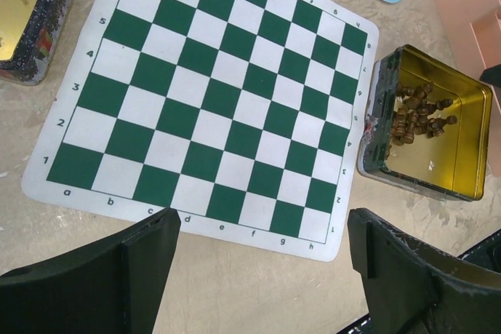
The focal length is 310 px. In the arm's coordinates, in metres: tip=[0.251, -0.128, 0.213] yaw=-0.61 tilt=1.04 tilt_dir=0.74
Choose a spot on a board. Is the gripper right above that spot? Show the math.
Board: at (203, 124)
Spot straight below the gripper: (208, 214)
Offset right in the picture ≈ -0.010 m
Offset up in the picture ≈ 0.096 m
Picture right, in the arm's axes = (cos(yaw), sin(yaw)) = (cos(-0.61), sin(-0.61)) = (0.820, -0.573)
Picture up, in the arm's axes = (-sin(yaw), cos(yaw)) = (0.573, 0.820)
Move = offset right · picture right + offset up · picture up = -0.010 · (0.820, -0.573) + 0.096 · (0.573, 0.820) = (0.047, 0.084) m
New position = tip + move = (0.251, -0.128) + (0.047, 0.084) = (0.298, -0.044) m
Length of the move = √(0.047² + 0.084²) = 0.096 m
Lined up (within 0.02 m)? 0.096 ≥ 0.02, so no
